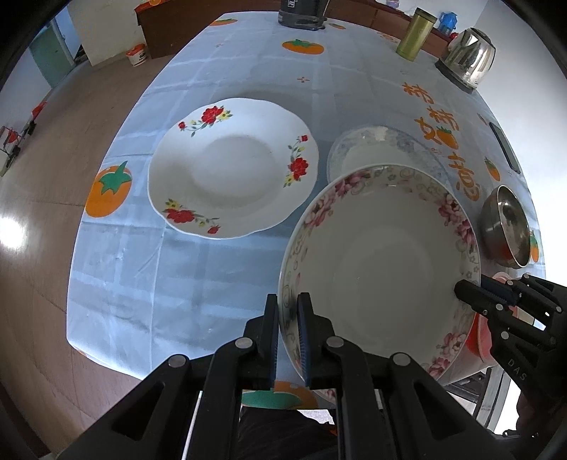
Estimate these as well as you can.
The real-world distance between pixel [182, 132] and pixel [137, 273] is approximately 16.7 cm.
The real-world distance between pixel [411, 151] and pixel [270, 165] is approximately 18.7 cm.
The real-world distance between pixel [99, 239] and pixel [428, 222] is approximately 35.1 cm.
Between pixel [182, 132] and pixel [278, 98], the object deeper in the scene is pixel [278, 98].
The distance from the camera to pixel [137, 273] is 19.1 cm.
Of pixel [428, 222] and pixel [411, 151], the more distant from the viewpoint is pixel [411, 151].
